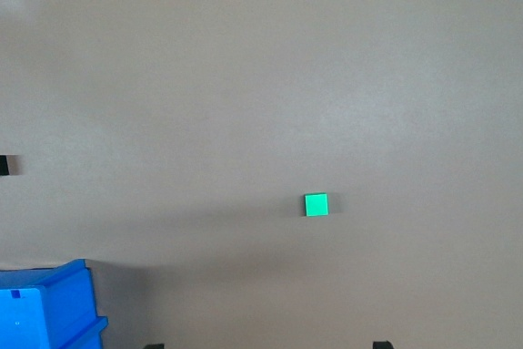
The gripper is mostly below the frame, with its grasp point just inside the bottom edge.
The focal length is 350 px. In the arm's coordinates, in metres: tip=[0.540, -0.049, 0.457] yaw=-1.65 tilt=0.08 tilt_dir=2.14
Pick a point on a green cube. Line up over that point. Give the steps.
Green cube: pixel (316, 205)
Where the gripper would land: (302, 210)
Error right in the image ≈ 0.024 m
Error up in the image ≈ 0.012 m
Image right, in the arm's axes = (cos(yaw), sin(yaw)) = (cos(-1.65), sin(-1.65)) = (-0.079, -0.997)
Image up, in the arm's axes = (-sin(yaw), cos(yaw)) = (0.997, -0.079)
Move = error right * image right + error up * image up = 0.024 * (-0.079, -0.997) + 0.012 * (0.997, -0.079) = (0.010, -0.025) m
Target = tip + move = (0.540, -0.049) + (0.010, -0.025) = (0.550, -0.074) m
Distance to move = sqrt(0.010^2 + (-0.025)^2) = 0.027 m
Lined up to begin with (within 0.02 m)? 0.027 >= 0.02, so no
